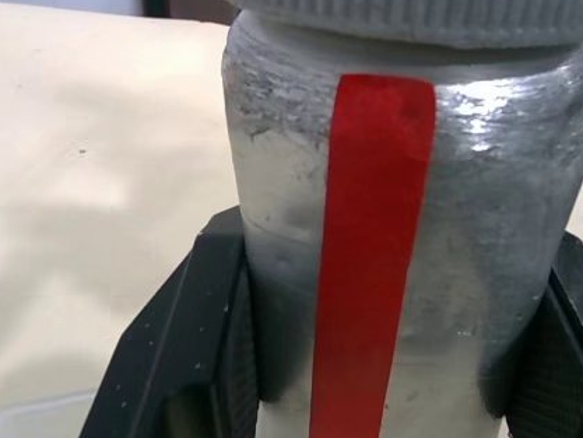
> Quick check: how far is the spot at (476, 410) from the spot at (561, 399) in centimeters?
about 1.3 cm
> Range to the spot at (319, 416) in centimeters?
about 7.4 cm
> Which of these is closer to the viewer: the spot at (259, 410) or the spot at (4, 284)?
the spot at (259, 410)
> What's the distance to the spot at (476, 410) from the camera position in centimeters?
about 7.4 cm
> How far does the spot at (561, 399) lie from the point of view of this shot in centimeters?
about 6.4 cm
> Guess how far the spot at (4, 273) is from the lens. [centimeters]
about 30.4 cm
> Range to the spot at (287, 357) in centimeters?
about 7.2 cm
